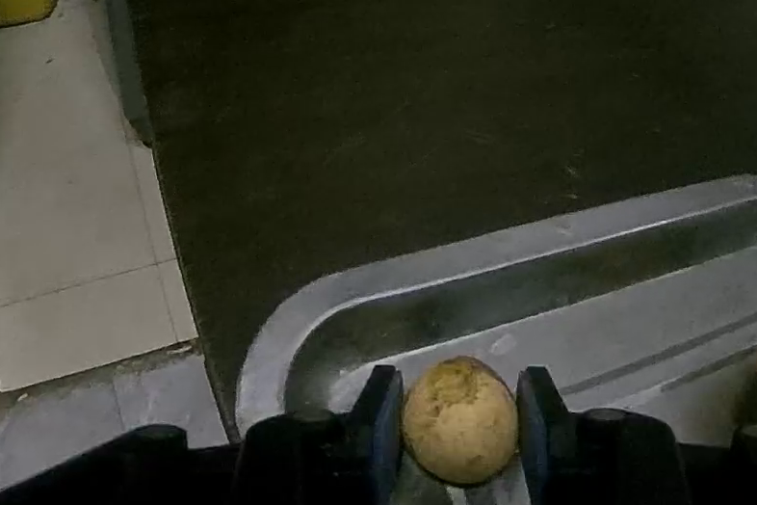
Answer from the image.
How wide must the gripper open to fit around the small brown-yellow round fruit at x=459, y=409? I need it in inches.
About 1.0 inches
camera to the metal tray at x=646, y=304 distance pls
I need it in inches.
About 8.3 inches
